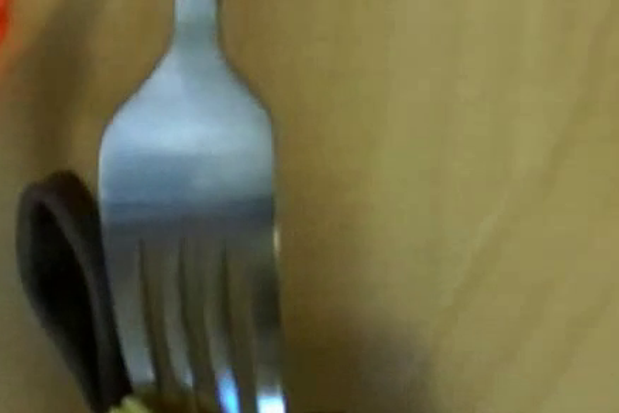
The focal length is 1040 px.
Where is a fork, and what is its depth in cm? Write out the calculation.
Position in the image: (187, 136)
Opposite edges: (99, 154), (272, 146)
Apparent size = √((272 - 99)² + (154 - 146)²) = 173 px
Actual size ≈ 2.6 cm
Distance from the camera = focal length · actual size / apparent size = 1040 · 2.6 / 173 = 15.6 cm
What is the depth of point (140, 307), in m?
0.161
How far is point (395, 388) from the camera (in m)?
0.195
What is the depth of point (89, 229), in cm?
16.0
